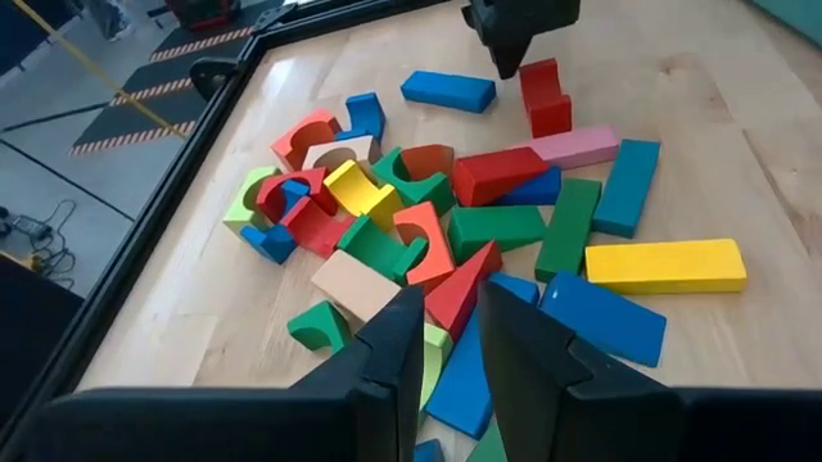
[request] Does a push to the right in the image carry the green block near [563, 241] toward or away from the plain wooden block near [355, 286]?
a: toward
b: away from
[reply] b
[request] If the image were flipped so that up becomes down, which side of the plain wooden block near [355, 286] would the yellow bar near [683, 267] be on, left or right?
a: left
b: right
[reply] b
